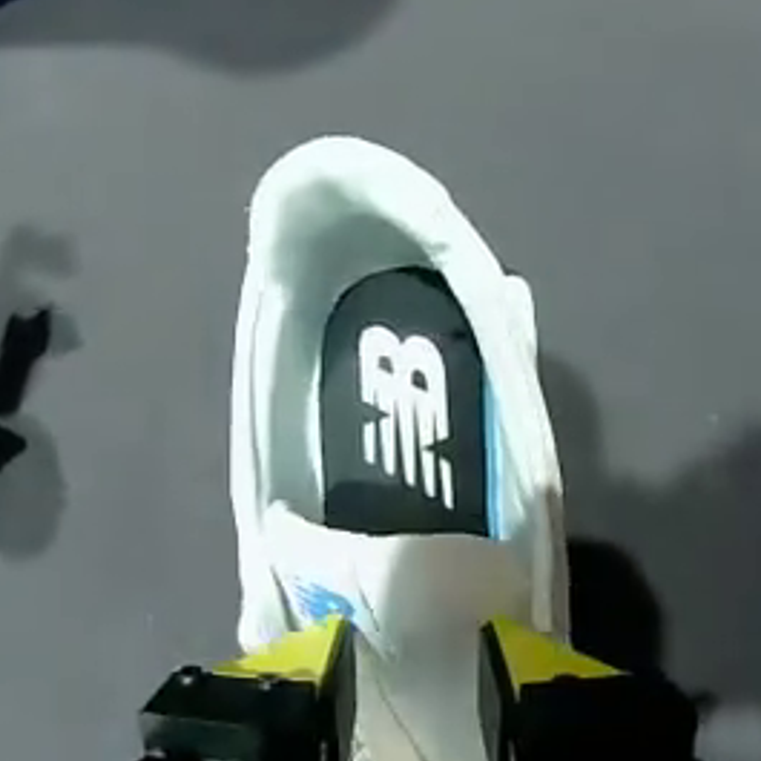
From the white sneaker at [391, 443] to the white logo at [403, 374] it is 2.3 cm.
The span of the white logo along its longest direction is 4.8 cm.
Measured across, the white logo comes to 2.4 cm.
